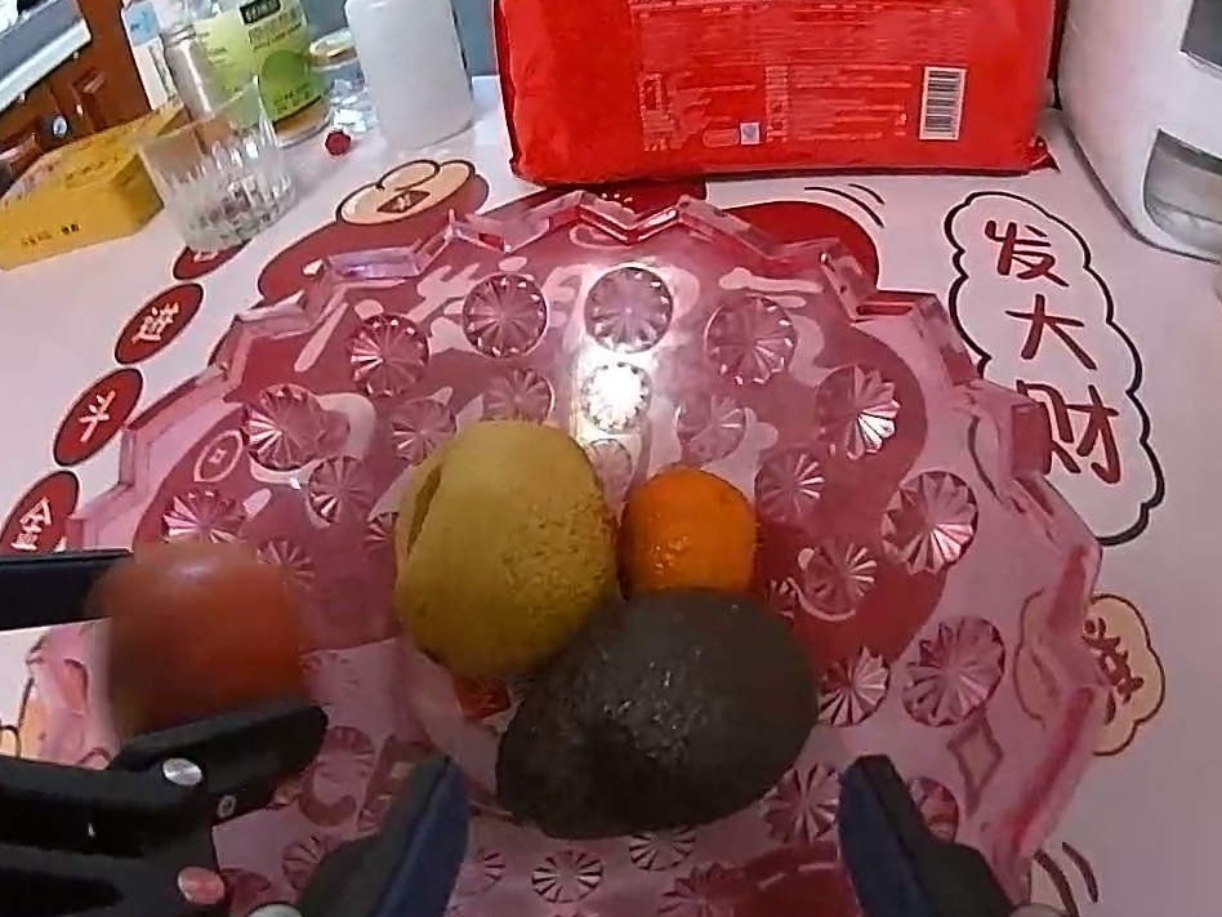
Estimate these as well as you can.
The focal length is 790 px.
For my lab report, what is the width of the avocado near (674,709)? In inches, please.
Roughly 2.9 inches.
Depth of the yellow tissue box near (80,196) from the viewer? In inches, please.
I'd estimate 15.5 inches.
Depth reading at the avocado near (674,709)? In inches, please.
The avocado near (674,709) sits about 6.6 inches away.
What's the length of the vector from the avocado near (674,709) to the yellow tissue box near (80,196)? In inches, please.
roughly 21.3 inches
